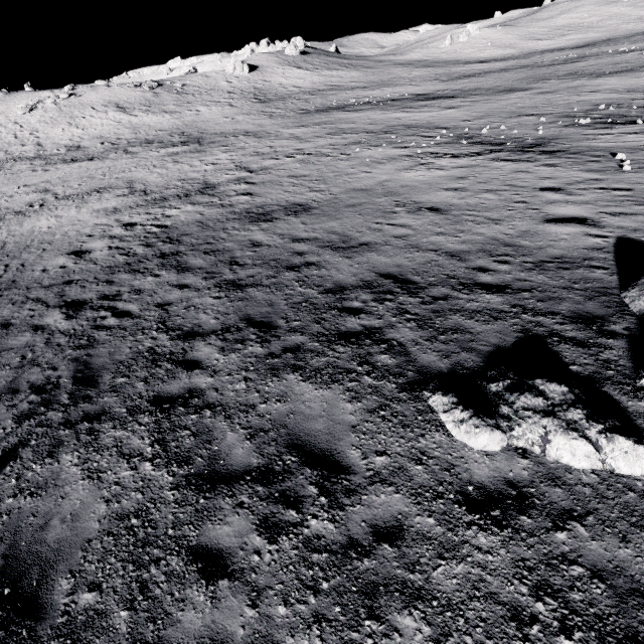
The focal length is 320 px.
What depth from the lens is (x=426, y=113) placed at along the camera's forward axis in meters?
29.7

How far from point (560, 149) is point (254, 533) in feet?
72.8

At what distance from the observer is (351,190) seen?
16281 mm

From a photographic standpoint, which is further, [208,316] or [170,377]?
[208,316]

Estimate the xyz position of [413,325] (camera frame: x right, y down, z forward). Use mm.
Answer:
(2148, 83, 7594)

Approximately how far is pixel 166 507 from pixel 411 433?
392 cm

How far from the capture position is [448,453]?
16.2 feet

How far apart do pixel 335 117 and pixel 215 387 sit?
115 feet

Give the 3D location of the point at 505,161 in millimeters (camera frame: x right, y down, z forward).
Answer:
(9535, -8333, 16719)

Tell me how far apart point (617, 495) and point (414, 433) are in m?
2.62

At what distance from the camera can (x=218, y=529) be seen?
14.7 ft

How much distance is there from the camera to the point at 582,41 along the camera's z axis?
231ft

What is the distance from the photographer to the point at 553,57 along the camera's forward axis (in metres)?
51.9

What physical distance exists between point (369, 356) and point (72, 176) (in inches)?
1241

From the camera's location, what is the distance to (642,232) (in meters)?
9.98

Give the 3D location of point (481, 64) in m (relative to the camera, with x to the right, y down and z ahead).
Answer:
(28.06, -45.24, 56.66)

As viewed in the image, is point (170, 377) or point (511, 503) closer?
point (511, 503)

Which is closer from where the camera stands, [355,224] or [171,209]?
[355,224]

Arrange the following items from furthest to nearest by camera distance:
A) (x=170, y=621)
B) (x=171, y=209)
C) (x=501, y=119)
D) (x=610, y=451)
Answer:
(x=501, y=119) > (x=171, y=209) > (x=610, y=451) > (x=170, y=621)

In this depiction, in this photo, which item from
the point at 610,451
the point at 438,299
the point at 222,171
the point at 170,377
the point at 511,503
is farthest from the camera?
the point at 222,171

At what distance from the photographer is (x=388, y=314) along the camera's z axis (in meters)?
8.06

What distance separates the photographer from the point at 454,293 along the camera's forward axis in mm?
8516

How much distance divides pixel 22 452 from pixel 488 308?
1000 centimetres
